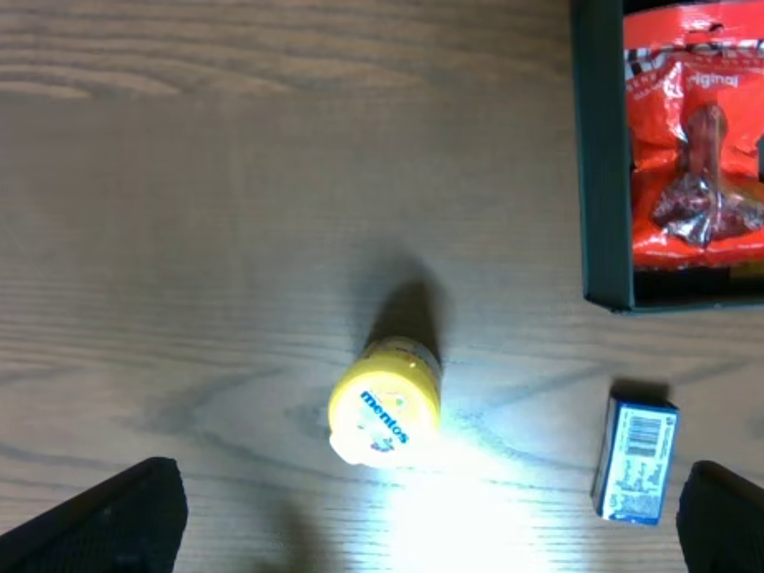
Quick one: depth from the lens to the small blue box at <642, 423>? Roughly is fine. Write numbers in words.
thirty-three centimetres
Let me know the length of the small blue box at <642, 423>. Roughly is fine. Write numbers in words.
eight centimetres
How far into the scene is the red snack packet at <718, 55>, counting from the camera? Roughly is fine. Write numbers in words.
twenty-eight centimetres
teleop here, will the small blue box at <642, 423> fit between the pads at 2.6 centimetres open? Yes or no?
no
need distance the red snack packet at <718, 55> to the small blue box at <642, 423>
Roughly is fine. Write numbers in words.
twenty-one centimetres
